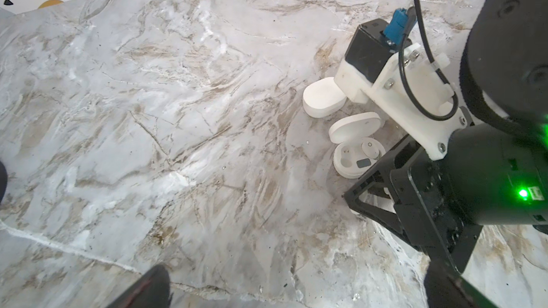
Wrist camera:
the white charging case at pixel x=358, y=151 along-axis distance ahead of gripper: 19.1 cm
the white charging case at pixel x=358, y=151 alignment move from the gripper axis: right 7.4 cm / down 6.2 cm
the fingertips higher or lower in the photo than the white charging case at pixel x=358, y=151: lower
